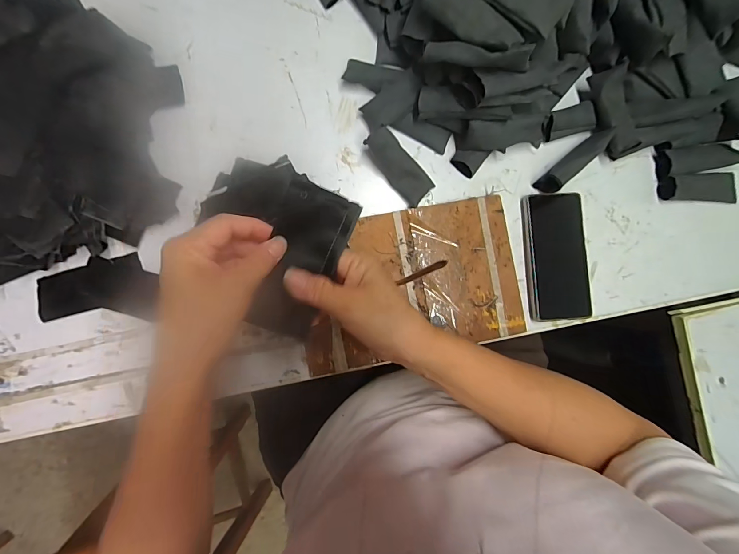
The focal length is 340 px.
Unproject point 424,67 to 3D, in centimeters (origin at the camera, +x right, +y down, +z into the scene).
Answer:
(6.4, -24.3, 40.0)

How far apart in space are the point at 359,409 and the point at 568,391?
8.84 inches

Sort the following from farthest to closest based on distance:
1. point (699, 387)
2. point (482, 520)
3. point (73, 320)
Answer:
point (699, 387)
point (73, 320)
point (482, 520)

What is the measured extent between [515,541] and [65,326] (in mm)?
489

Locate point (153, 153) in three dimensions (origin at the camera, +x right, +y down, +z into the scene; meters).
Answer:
(-0.254, -0.145, 0.405)

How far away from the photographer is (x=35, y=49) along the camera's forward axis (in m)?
0.368

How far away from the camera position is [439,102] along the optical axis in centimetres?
39.3

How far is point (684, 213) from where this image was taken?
45.8 cm

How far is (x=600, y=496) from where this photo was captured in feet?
0.695

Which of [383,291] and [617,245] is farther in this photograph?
[617,245]

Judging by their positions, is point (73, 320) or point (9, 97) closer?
point (9, 97)

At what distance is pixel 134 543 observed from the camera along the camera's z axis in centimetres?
22.6

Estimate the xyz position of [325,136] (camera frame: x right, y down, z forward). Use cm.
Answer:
(-5.6, -17.6, 43.3)

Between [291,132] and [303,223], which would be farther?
[291,132]

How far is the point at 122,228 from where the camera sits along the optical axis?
0.381 meters

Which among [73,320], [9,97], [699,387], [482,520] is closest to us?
[482,520]

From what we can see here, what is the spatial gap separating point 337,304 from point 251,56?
373 millimetres

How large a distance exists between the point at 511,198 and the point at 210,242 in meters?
0.373

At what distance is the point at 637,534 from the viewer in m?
0.190

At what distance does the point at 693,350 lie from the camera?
444 millimetres

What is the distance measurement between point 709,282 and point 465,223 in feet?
1.201

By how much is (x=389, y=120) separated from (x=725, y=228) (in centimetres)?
49.6

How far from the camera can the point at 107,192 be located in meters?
0.376
